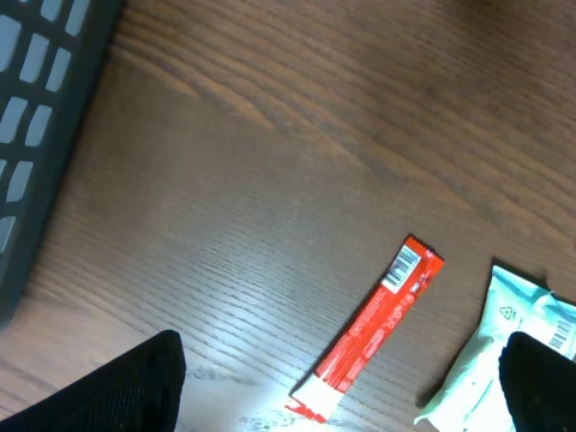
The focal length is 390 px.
Tell me whether the red snack bag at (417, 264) is left or right of the end effector. Format: JSON
Answer:
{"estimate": "right"}
What distance along the pointing axis separates the jaws from the red snack bag? Use meters. Format: JSON
Answer:
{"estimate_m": 0.169}
